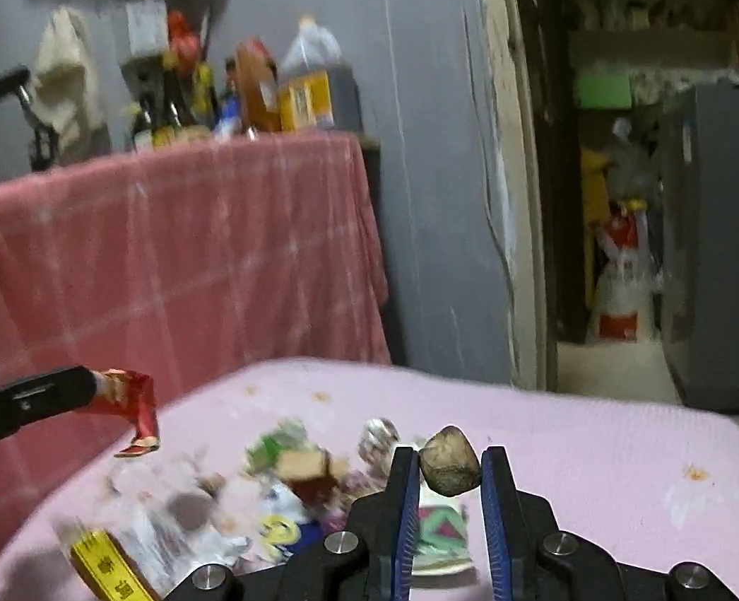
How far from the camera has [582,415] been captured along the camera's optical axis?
10.11 inches

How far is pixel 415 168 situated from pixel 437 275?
18.9 cm

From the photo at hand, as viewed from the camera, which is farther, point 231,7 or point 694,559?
point 231,7

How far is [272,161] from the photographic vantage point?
51.7 cm

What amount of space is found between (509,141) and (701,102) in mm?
527

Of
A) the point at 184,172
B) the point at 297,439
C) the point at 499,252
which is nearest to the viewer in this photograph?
the point at 297,439

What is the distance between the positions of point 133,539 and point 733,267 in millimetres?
1121

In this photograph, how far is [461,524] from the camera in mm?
186

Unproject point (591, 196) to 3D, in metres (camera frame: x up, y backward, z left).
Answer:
(0.391, -1.372, -0.771)

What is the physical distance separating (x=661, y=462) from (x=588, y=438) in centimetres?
5.2

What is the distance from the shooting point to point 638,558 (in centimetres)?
13.4

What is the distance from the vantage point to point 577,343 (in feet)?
4.770

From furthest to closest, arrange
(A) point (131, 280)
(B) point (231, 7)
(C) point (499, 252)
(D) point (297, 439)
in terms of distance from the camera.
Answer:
(B) point (231, 7), (C) point (499, 252), (A) point (131, 280), (D) point (297, 439)

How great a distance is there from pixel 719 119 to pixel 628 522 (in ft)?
3.129

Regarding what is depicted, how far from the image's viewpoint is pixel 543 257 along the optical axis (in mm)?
688

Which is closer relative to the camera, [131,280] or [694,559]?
[694,559]

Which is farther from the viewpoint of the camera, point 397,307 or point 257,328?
point 397,307

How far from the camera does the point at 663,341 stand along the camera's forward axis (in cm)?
125.5

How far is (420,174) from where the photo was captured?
0.710 metres

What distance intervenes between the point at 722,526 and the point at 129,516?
0.333m

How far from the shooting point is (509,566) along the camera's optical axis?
6.5cm

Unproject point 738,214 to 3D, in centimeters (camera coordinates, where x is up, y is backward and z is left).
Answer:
(22.3, -69.3, -79.9)

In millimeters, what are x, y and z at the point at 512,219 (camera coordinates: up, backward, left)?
(133, -659, -224)
